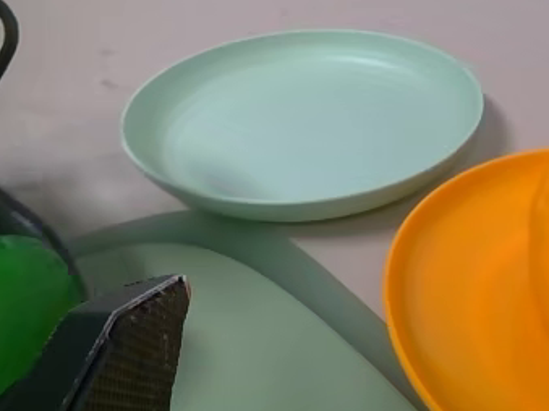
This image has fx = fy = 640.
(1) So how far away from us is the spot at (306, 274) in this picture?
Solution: 26.8 cm
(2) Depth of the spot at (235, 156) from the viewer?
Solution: 34.9 cm
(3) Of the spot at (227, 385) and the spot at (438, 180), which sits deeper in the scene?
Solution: the spot at (438, 180)
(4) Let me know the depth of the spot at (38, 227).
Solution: 24.3 cm
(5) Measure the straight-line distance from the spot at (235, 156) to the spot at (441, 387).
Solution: 18.6 cm
